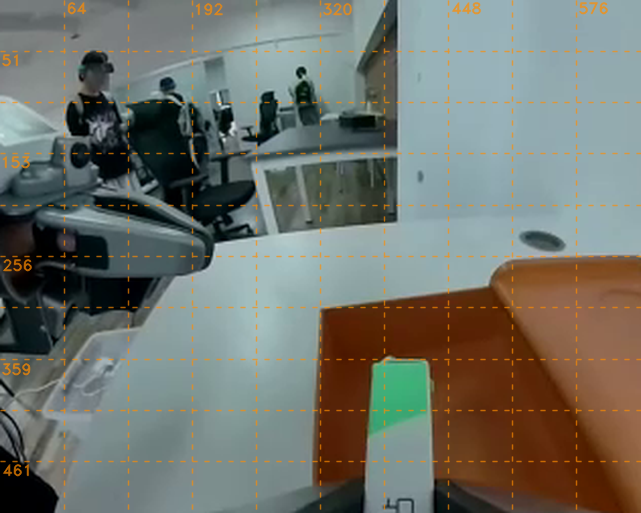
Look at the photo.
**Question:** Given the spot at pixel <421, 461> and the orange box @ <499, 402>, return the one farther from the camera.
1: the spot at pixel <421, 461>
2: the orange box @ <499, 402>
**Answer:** 2

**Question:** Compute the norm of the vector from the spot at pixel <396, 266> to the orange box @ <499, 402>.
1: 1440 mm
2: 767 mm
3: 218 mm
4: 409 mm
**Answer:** 3

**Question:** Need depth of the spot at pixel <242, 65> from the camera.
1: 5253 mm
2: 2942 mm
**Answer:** 1

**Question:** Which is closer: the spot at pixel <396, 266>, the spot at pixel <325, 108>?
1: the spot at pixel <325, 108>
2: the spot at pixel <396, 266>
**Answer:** 2

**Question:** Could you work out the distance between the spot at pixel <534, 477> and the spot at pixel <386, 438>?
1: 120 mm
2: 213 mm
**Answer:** 1

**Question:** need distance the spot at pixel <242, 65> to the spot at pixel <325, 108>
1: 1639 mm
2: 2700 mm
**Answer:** 1

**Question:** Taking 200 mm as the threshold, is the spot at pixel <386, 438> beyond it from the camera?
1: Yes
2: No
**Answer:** 2

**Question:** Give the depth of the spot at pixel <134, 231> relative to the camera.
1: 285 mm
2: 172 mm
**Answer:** 2

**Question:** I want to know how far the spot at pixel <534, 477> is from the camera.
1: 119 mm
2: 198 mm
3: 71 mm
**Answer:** 1

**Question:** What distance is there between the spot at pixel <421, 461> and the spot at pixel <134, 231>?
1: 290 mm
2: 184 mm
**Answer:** 2

